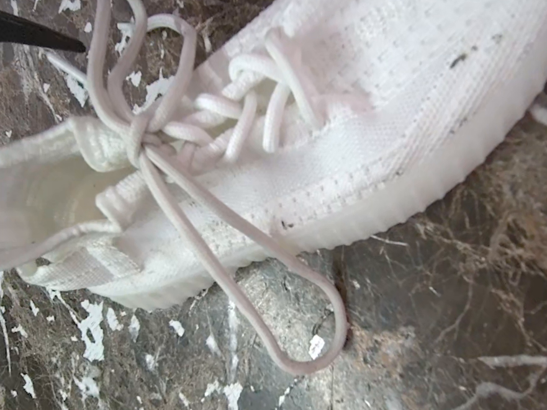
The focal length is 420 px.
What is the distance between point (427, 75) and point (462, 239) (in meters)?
0.058

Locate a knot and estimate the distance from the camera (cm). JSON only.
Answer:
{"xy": [139, 132], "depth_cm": 14.9}

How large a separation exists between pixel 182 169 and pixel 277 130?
0.036 metres

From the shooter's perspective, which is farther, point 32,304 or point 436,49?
point 32,304

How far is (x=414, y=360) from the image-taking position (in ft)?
0.527

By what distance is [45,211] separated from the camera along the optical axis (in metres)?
0.175

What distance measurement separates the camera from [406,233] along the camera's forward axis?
16.4 centimetres

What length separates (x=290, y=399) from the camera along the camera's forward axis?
19.1 cm

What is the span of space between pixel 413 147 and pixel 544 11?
0.051m

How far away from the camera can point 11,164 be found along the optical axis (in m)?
0.167

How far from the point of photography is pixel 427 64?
0.137 meters

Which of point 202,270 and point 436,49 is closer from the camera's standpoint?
point 436,49

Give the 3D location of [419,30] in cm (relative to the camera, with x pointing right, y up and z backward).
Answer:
(4.8, 5.3, -14.0)

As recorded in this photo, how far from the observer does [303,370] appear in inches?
7.14

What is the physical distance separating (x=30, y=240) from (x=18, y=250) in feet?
0.053

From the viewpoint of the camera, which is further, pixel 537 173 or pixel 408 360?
pixel 408 360

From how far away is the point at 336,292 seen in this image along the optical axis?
174 millimetres

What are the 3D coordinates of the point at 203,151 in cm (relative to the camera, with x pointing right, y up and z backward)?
(-2.4, 1.7, -15.4)
